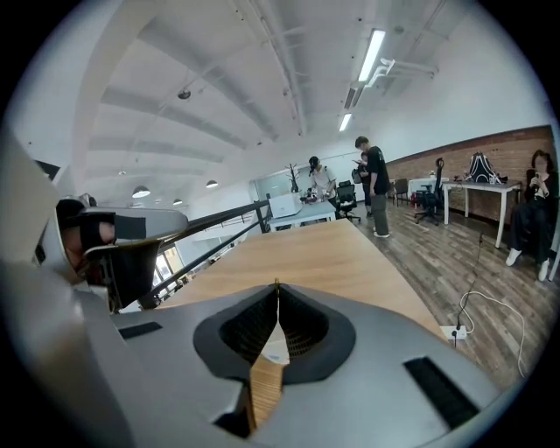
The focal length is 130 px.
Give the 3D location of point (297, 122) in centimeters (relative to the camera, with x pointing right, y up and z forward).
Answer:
(62.0, 349.0, 407.1)

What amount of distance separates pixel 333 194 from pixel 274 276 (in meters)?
2.284

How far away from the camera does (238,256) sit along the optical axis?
0.754 m

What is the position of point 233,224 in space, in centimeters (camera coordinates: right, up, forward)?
(-254.7, -18.6, 690.7)

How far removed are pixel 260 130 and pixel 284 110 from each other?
118.5cm

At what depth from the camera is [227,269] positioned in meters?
0.608

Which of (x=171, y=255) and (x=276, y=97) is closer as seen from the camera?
(x=276, y=97)

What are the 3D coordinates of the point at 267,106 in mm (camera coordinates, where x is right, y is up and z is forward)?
(-381, 3323, 3127)

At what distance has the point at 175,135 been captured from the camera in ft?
9.891

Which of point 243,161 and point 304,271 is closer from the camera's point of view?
point 304,271

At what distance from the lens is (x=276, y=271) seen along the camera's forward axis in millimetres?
497

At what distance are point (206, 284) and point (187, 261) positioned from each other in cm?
910.4

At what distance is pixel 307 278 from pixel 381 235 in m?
2.337

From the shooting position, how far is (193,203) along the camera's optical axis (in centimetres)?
698.1

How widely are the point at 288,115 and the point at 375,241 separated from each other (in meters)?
4.505

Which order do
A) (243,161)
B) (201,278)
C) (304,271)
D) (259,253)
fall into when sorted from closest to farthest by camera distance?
(304,271)
(201,278)
(259,253)
(243,161)

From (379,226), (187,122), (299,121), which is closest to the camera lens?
(379,226)

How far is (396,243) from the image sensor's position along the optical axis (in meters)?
1.674

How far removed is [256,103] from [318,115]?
7.250 feet

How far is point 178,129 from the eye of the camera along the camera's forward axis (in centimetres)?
281.3

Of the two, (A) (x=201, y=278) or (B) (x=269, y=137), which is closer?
(A) (x=201, y=278)

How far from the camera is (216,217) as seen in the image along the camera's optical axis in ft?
3.061

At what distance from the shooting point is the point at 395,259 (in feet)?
4.541
